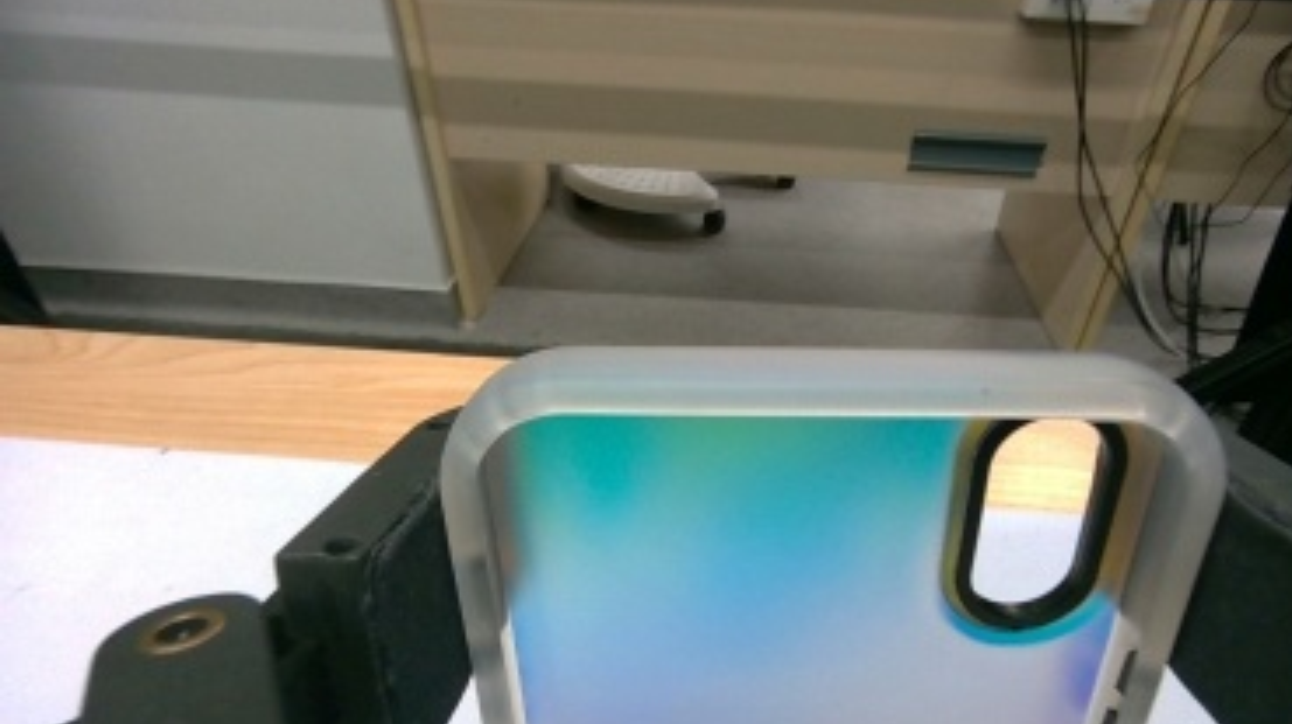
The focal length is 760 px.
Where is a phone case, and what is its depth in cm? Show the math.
Position in the image: (744, 655)
Edge pixels: (460, 582), (1192, 582)
Size in the image = 1192 - 460 = 732 px
Physical size ≈ 7.5 cm
Distance from the camera = focal length × physical size / size in the image = 760 × 7.5 / 732 = 7.8 cm
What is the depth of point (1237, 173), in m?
1.216
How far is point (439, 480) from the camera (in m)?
0.077
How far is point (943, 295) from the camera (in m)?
1.649
